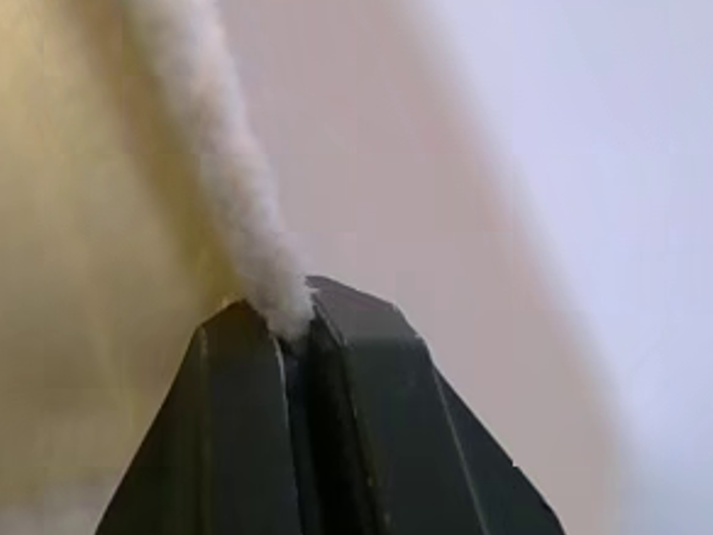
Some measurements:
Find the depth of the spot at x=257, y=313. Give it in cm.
~8.7 cm
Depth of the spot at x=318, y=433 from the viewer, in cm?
~7.6 cm
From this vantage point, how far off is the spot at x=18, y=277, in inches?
~3.8 in
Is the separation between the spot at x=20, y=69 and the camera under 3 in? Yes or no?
No
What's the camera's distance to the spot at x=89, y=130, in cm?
~9.8 cm
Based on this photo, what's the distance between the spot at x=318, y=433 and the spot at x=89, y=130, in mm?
~43 mm
